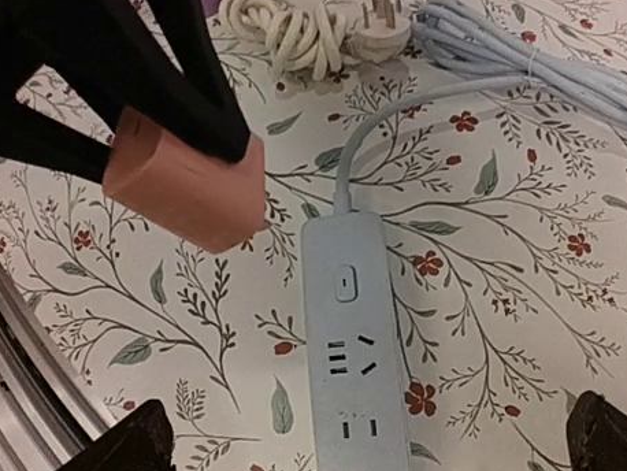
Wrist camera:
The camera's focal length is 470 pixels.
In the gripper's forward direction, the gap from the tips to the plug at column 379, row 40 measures 223 millimetres.
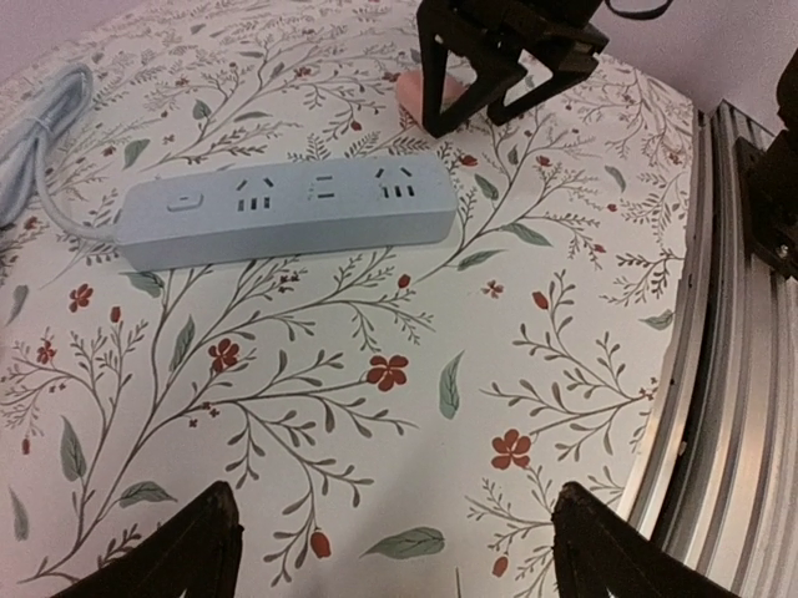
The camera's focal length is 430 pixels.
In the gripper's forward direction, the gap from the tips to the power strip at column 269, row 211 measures 126 millimetres.
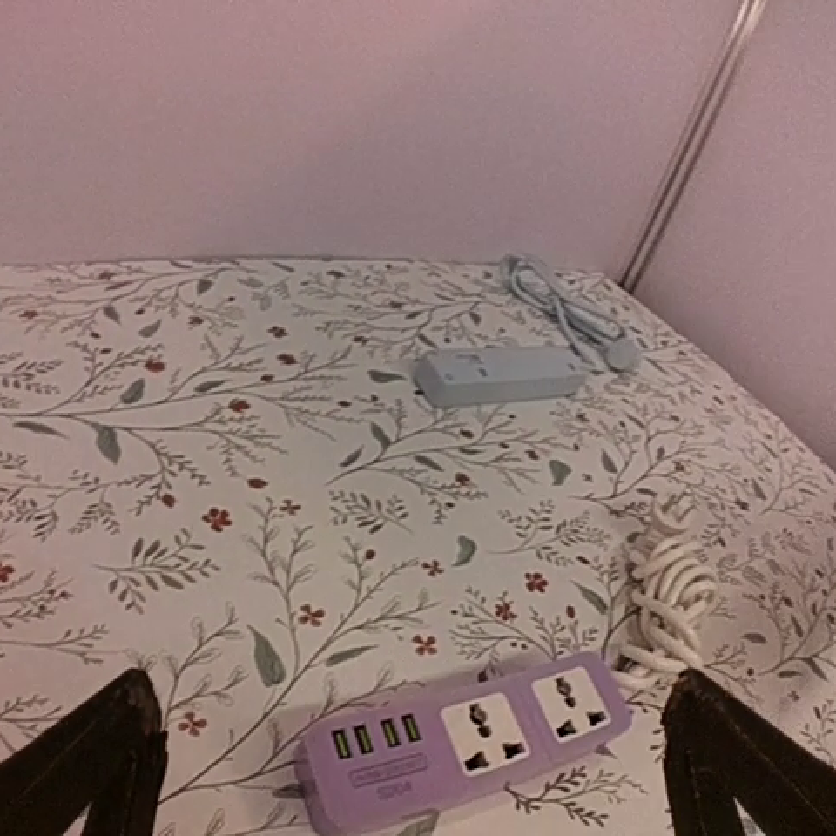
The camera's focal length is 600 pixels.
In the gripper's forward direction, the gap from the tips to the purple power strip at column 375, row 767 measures 68 millimetres.
